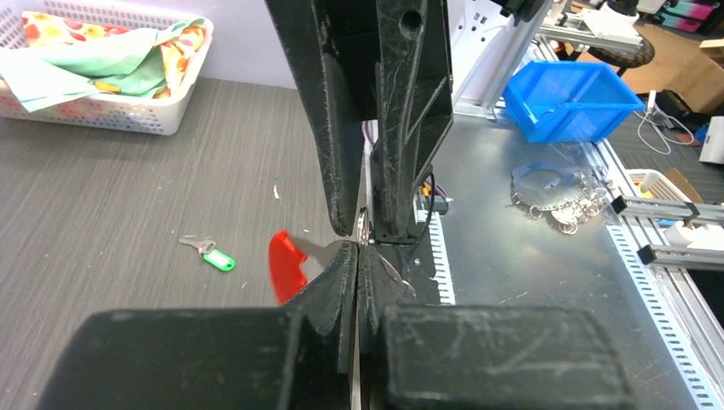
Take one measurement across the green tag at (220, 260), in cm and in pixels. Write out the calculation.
Physical size ≈ 4.0 cm
Edges: (209, 253), (232, 268)
Size in pixels = √((232 - 209)² + (268 - 253)²) = 27 px
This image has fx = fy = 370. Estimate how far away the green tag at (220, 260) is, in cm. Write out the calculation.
Distance from the camera = focal length · physical size / size in pixels = 370 · 4.0 / 27 = 54.8 cm
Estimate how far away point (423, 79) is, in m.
0.171
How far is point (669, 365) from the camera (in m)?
0.544
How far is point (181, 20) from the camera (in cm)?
68.3
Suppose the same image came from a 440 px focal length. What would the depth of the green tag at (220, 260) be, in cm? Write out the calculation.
Distance from the camera = focal length · physical size / size in pixels = 440 · 4.0 / 27 = 65.2 cm
